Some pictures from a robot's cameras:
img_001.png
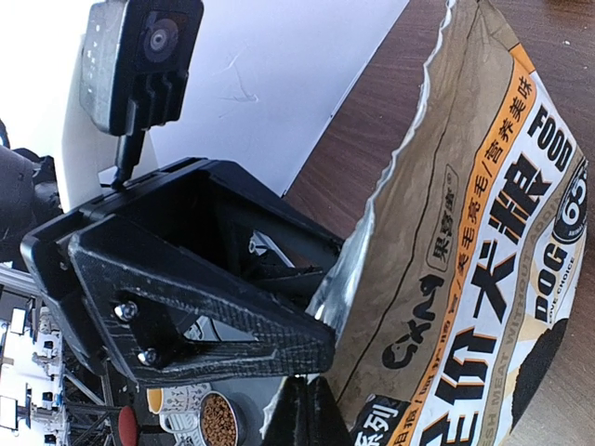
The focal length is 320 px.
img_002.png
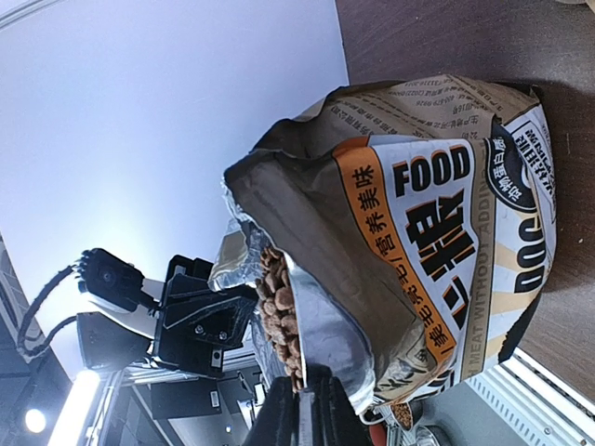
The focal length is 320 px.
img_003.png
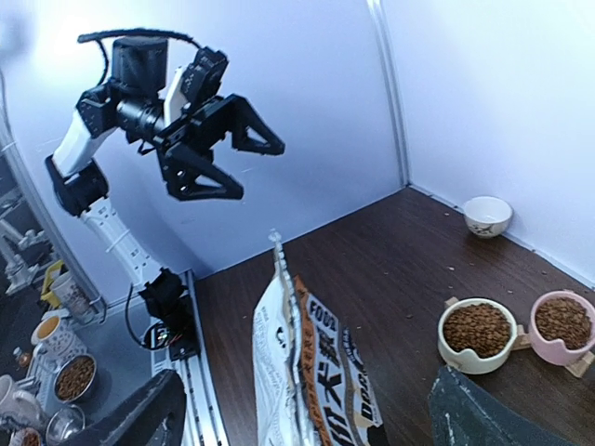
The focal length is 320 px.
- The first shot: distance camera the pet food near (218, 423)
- 19.0 inches
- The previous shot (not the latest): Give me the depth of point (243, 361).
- 31.1 inches
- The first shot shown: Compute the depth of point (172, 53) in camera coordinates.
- 3.6 inches
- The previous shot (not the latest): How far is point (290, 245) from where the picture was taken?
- 4.4 inches
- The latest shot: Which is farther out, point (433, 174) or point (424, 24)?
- point (433, 174)
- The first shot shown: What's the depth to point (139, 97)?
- 3.3 inches
